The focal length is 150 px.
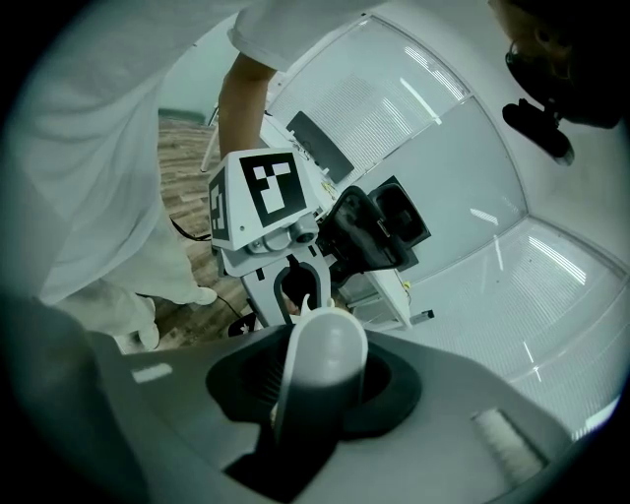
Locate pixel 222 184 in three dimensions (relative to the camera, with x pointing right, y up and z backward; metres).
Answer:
(-0.067, 0.049, -0.093)

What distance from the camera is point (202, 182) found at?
1.141m

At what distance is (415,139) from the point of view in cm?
89.6

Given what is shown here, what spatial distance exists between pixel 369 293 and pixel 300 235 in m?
1.809

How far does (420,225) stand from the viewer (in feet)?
1.872

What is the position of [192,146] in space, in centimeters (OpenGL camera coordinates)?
(-140.3, 121.5, -118.9)

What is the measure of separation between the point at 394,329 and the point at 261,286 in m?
1.422

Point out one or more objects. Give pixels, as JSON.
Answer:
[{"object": "dustpan handle", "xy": [326, 363]}]

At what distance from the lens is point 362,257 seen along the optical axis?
34.80 inches

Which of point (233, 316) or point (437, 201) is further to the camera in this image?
point (437, 201)

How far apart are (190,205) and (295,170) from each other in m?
1.350

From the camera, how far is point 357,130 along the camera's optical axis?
102.2cm

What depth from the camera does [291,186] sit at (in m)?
0.123

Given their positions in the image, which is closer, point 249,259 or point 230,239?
point 230,239

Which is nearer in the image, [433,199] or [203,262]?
[203,262]

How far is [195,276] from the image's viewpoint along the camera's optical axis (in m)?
0.815

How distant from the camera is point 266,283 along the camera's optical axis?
0.437 feet

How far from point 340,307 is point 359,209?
133.5 centimetres
